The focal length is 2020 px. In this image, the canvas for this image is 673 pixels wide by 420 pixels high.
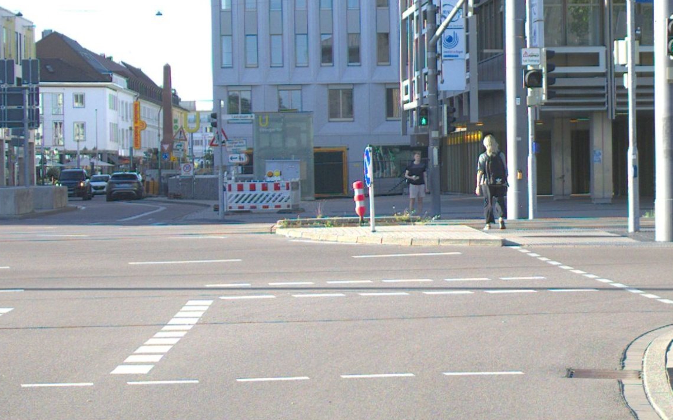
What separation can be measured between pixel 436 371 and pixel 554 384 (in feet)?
3.23

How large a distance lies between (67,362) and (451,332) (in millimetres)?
3620

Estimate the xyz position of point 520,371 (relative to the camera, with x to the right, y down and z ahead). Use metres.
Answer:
(1.27, 1.11, 13.93)

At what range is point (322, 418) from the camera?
11.4 meters

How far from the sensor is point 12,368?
1419 cm

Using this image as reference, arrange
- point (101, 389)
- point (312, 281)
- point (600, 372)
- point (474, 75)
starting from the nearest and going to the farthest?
point (101, 389) < point (600, 372) < point (312, 281) < point (474, 75)

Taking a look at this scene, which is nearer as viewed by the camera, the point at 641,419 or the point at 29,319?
the point at 641,419

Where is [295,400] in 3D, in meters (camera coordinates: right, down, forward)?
(-0.24, 1.14, 12.20)

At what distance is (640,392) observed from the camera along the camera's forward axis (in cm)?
1265

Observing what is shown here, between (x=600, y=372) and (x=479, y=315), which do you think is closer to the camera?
(x=600, y=372)

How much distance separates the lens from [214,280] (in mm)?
23230

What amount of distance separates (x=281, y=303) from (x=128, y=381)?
6.68 metres

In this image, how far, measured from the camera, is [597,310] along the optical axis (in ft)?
61.9

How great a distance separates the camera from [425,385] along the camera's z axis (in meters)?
13.0

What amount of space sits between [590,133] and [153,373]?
61728 millimetres

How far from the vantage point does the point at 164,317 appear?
18414mm

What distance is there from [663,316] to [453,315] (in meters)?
1.91

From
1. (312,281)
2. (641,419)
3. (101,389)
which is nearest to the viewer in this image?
(641,419)

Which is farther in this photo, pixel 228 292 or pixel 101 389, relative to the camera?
pixel 228 292

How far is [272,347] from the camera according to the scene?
1544 cm

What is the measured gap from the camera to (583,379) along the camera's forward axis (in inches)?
529

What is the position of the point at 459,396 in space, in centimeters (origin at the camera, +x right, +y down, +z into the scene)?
(77, 116, 1261)

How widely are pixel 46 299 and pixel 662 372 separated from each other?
28.6 feet
